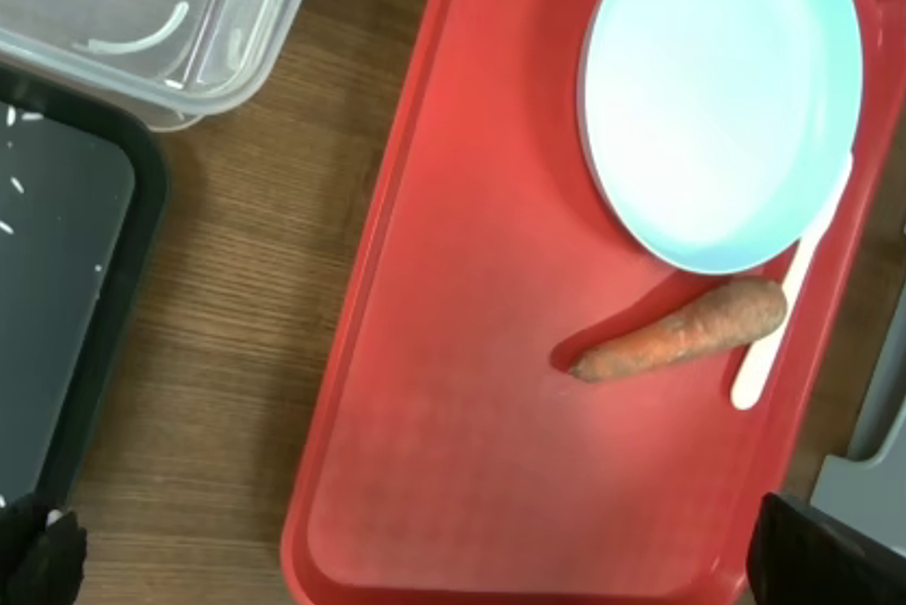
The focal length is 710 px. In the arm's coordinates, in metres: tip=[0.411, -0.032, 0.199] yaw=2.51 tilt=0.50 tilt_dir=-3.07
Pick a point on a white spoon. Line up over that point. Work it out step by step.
White spoon: at (753, 374)
Going straight down, the gripper lands at: (215, 294)
Gap right in the picture: about 0.297 m
Gap up in the picture: about -0.058 m
Picture right, in the arm's axes = (cos(yaw), sin(yaw)) = (cos(2.51), sin(2.51)) = (-0.807, 0.590)
Picture up, in the arm's axes = (-sin(yaw), cos(yaw)) = (-0.590, -0.807)
Move = gap right * picture right + gap up * picture up = 0.297 * (-0.807, 0.590) + (-0.058) * (-0.590, -0.807) = (-0.205, 0.222) m
Goal = tip + move = (0.411, -0.032) + (-0.205, 0.222) = (0.206, 0.190) m
Distance to move = sqrt((-0.205)^2 + 0.222^2) = 0.302 m
Already lined up (within 0.02 m)? 0.302 >= 0.02, so no
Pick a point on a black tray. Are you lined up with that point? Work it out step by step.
Black tray: at (7, 400)
Going straight down, the gripper lands at: (215, 294)
Gap right in the picture: about -0.076 m
Gap up in the picture: about -0.035 m
Picture right, in the arm's axes = (cos(yaw), sin(yaw)) = (cos(2.51), sin(2.51)) = (-0.807, 0.590)
Picture up, in the arm's axes = (-sin(yaw), cos(yaw)) = (-0.590, -0.807)
Move = gap right * picture right + gap up * picture up = -0.076 * (-0.807, 0.590) + (-0.035) * (-0.590, -0.807) = (0.082, -0.017) m
Goal = tip + move = (0.411, -0.032) + (0.082, -0.017) = (0.493, -0.049) m
Distance to move = sqrt(0.082^2 + (-0.017)^2) = 0.084 m
Lined up (within 0.02 m)? 0.084 >= 0.02, so no
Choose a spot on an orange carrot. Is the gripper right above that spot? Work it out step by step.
Orange carrot: at (740, 311)
Going straight down, the gripper lands at: (215, 294)
Gap right in the picture: about 0.254 m
Gap up in the picture: about -0.016 m
Picture right, in the arm's axes = (cos(yaw), sin(yaw)) = (cos(2.51), sin(2.51)) = (-0.807, 0.590)
Picture up, in the arm's axes = (-sin(yaw), cos(yaw)) = (-0.590, -0.807)
Move = gap right * picture right + gap up * picture up = 0.254 * (-0.807, 0.590) + (-0.016) * (-0.590, -0.807) = (-0.196, 0.163) m
Goal = tip + move = (0.411, -0.032) + (-0.196, 0.163) = (0.215, 0.131) m
Distance to move = sqrt((-0.196)^2 + 0.163^2) = 0.255 m
Lined up (within 0.02 m)? 0.255 >= 0.02, so no
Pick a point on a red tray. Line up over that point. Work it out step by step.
Red tray: at (527, 499)
Going straight down, the gripper lands at: (215, 294)
Gap right in the picture: about 0.153 m
Gap up in the picture: about -0.114 m
Picture right, in the arm's axes = (cos(yaw), sin(yaw)) = (cos(2.51), sin(2.51)) = (-0.807, 0.590)
Picture up, in the arm's axes = (-sin(yaw), cos(yaw)) = (-0.590, -0.807)
Move = gap right * picture right + gap up * picture up = 0.153 * (-0.807, 0.590) + (-0.114) * (-0.590, -0.807) = (-0.056, 0.182) m
Goal = tip + move = (0.411, -0.032) + (-0.056, 0.182) = (0.355, 0.150) m
Distance to move = sqrt((-0.056)^2 + 0.182^2) = 0.190 m
Already lined up (within 0.02 m)? 0.190 >= 0.02, so no
